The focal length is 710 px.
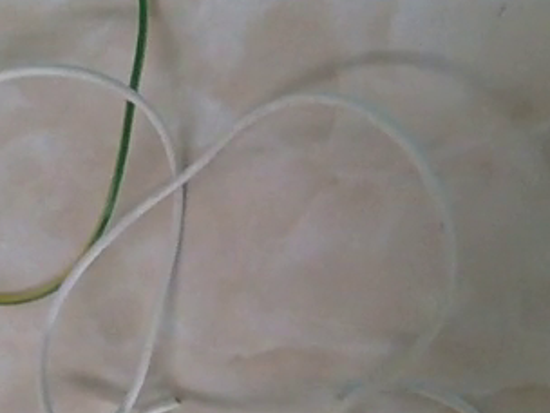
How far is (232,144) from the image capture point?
13.0 centimetres

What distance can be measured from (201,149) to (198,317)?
31mm

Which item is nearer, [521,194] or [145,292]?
[521,194]

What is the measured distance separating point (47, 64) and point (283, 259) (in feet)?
0.219

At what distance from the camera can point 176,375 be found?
0.136 m

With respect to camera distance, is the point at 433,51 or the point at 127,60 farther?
the point at 127,60

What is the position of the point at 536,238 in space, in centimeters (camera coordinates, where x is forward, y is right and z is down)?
(10.8, 4.0, 0.5)

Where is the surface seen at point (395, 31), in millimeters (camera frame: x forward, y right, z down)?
(117, 20, -29)

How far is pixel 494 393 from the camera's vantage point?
0.110 metres

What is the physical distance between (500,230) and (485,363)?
0.021m

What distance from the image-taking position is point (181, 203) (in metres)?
0.135

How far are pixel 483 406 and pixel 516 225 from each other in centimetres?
2.9

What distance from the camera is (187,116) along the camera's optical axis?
13.5 centimetres

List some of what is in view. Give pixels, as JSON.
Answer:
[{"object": "cables", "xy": [131, 201]}]

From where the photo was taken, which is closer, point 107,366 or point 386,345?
point 386,345

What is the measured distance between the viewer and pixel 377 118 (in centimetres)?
11.8

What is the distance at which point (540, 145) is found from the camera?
108 millimetres

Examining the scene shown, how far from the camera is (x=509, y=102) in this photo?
0.109m
